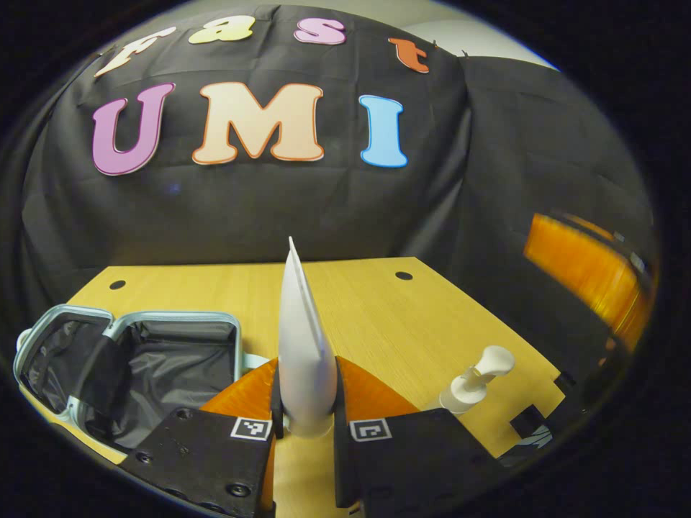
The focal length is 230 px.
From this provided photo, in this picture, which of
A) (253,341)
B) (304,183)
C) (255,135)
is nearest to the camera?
(253,341)

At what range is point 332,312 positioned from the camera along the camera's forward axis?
472 mm

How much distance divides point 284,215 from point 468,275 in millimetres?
705

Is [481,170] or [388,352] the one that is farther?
[481,170]

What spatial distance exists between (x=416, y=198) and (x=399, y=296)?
1.392 ft

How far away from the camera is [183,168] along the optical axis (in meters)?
0.44

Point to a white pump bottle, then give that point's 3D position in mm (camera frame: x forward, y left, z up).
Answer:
(473,380), at (158, -121, -121)

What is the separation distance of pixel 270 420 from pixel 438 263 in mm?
950

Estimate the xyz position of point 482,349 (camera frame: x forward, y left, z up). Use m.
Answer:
(0.386, -0.295, -0.207)

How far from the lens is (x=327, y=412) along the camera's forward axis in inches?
3.32

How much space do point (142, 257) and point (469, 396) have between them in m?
0.83

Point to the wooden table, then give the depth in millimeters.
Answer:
(371, 302), 524 millimeters

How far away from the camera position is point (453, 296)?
59.0 centimetres

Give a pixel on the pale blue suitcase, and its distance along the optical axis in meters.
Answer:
(141,363), 0.212 meters

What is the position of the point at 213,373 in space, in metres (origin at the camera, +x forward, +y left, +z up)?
(0.251, 0.183, -0.189)

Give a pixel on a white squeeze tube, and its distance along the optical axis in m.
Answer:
[301, 346], 0.085 m

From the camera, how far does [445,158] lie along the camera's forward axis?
0.74m

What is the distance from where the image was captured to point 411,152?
67.4 centimetres

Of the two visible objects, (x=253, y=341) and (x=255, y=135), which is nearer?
(x=253, y=341)

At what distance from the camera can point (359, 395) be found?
89 millimetres

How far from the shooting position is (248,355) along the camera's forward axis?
0.871 feet
